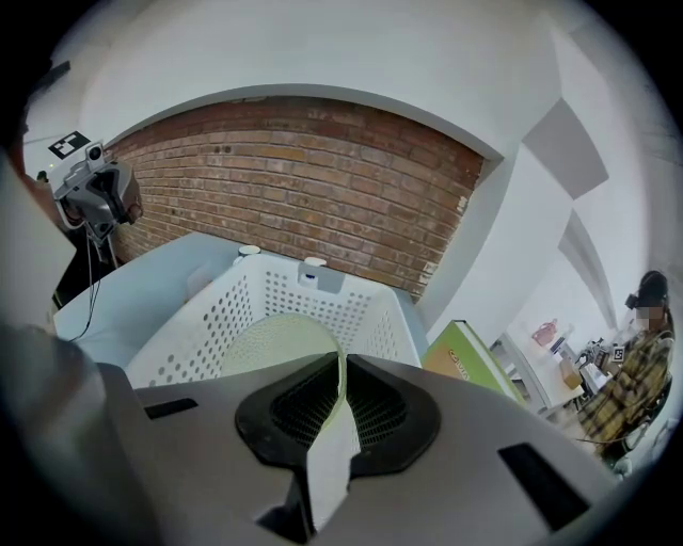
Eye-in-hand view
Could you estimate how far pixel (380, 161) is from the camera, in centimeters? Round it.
51

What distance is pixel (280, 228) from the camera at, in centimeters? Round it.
68

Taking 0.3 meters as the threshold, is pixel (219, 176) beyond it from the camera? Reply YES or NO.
YES

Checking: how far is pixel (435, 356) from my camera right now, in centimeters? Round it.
18

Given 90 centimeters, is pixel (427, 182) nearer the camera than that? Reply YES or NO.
YES

